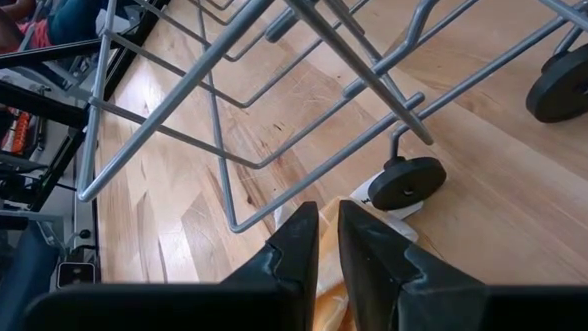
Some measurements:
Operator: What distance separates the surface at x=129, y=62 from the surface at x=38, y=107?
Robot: roughly 0.203m
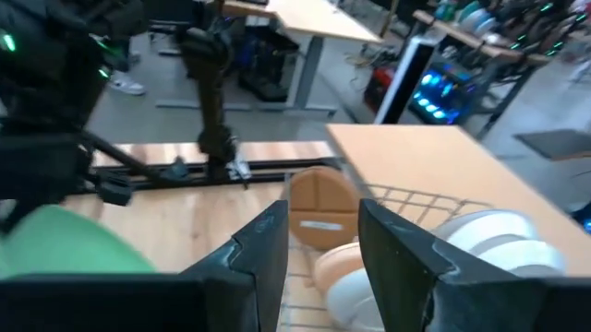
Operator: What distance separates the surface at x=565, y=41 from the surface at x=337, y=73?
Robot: roughly 2.082m
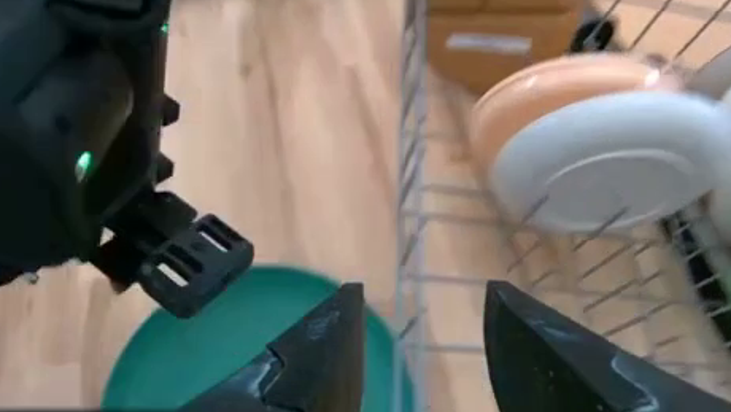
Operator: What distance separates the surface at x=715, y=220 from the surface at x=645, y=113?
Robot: roughly 0.201m
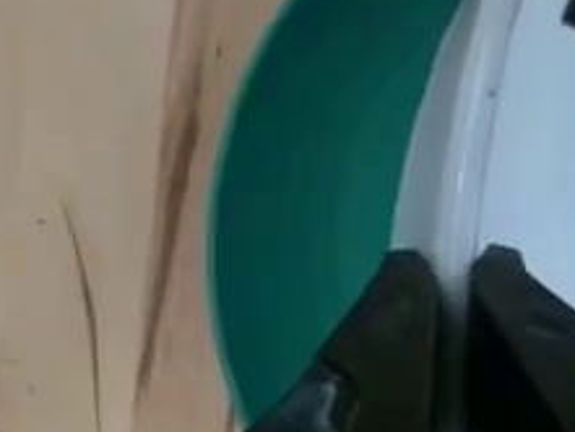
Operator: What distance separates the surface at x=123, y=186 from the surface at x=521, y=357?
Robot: roughly 0.216m
